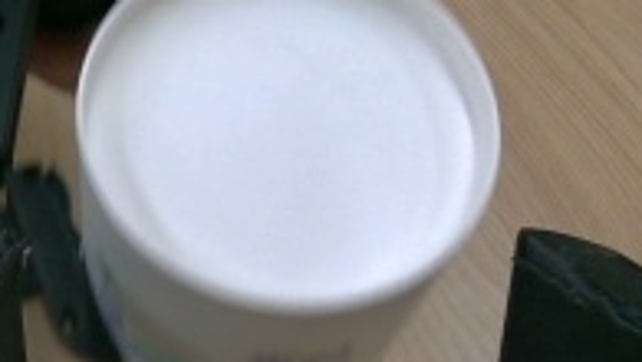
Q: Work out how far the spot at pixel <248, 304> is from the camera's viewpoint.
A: About 8.8 centimeters
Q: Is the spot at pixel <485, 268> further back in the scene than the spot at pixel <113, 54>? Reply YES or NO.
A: YES
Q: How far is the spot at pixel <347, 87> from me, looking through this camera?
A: About 10.2 centimeters
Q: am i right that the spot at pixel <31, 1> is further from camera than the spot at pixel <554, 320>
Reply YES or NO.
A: YES
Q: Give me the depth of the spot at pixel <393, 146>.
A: About 10.0 centimeters
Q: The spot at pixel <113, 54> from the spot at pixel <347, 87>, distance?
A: About 3.3 centimeters
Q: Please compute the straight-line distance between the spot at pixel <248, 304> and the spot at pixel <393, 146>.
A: About 3.0 centimeters
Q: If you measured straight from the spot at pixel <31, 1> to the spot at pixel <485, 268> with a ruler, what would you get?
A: About 20.1 centimeters
